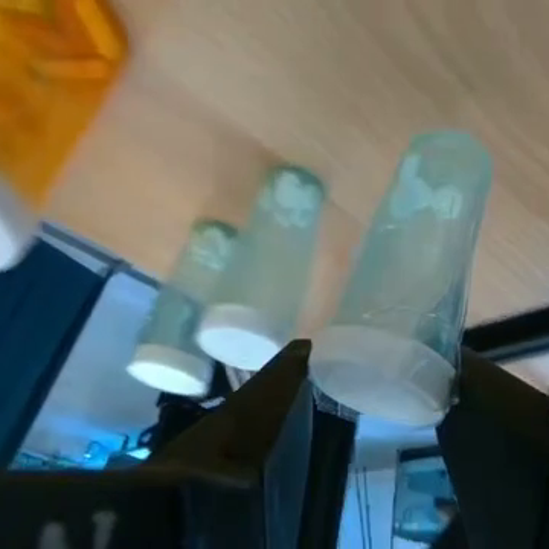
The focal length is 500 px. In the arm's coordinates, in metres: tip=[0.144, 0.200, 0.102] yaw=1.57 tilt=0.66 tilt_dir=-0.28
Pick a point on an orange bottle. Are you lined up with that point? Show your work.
Orange bottle: pixel (0, 105)
Spot straight below the gripper: (421, 140)
Offset right in the image: about -0.088 m
Offset up in the image: about 0.034 m
Image right, in the arm's axes = (cos(yaw), sin(yaw)) = (cos(1.57), sin(1.57)) = (0.001, 1.000)
Image up, in the arm's axes = (-sin(yaw), cos(yaw)) = (-1.000, 0.001)
Move = offset right * image right + offset up * image up = -0.088 * (0.001, 1.000) + 0.034 * (-1.000, 0.001) = (-0.034, -0.088) m
Goal = tip + move = (0.144, 0.200) + (-0.034, -0.088) = (0.110, 0.112) m
Length of the move = sqrt((-0.034)^2 + (-0.088)^2) = 0.094 m
Lined up (within 0.02 m)? 0.094 >= 0.02, so no
